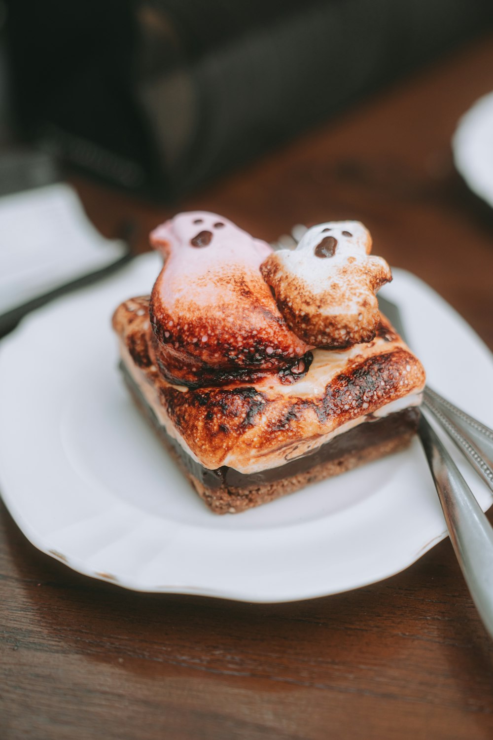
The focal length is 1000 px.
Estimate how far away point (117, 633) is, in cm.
26.5
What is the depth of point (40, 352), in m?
0.355
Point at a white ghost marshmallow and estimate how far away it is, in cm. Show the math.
Location: (330, 285)
Edge pixels: (327, 223), (333, 347)
Size in the image = √((333 - 327)² + (347 - 223)²) = 124 px
Physical size ≈ 3.5 cm
Distance = focal length · physical size / size in the image = 1000 · 3.5 / 124 = 28.2 cm
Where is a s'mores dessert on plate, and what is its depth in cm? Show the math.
Location: (266, 358)
Edge pixels: (153, 287), (405, 445)
Size in the image = √((405 - 153)² + (445 - 287)²) = 297 px
Physical size ≈ 8.7 cm
Distance = focal length · physical size / size in the image = 1000 · 8.7 / 297 = 29.3 cm
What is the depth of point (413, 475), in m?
0.304
